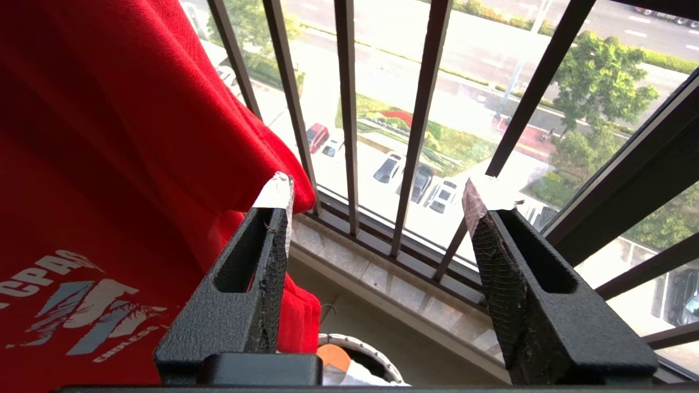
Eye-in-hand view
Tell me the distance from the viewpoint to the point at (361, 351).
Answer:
Approximately 0.81 meters.
